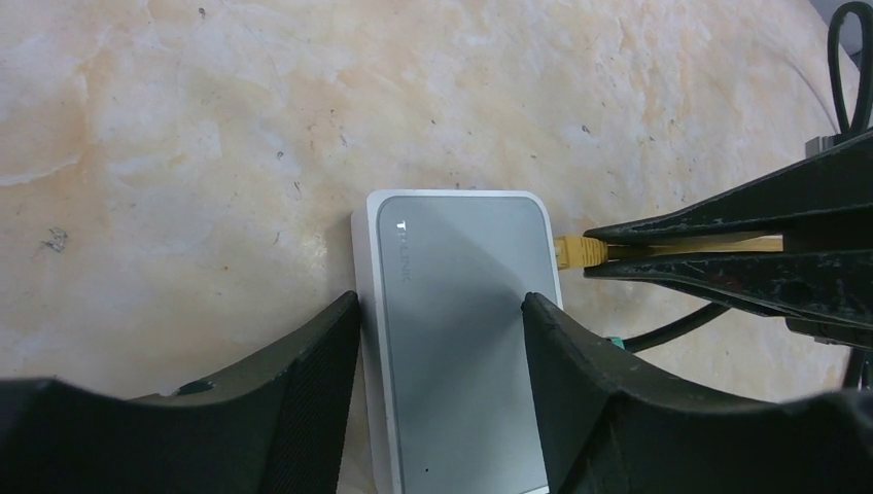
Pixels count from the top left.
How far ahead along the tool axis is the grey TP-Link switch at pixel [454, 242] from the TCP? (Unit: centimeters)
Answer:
1.4 cm
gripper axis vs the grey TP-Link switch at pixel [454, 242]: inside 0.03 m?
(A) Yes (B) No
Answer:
(A)
